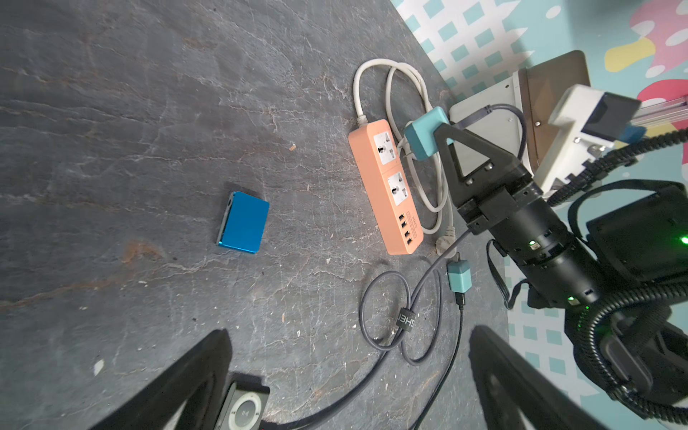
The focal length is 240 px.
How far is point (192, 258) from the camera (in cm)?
16.3
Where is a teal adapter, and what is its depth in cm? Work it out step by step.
Pixel: (419, 132)
Endpoints: (419, 118), (436, 144)
Apparent span = sqrt((436 - 419)^2 + (144 - 118)^2) = 31 px
Actual span: about 3.3 cm
Depth = focal length * actual span / apparent span = 240 * 3.3 / 31 = 25.5 cm
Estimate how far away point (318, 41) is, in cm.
27.4
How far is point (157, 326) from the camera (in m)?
0.145
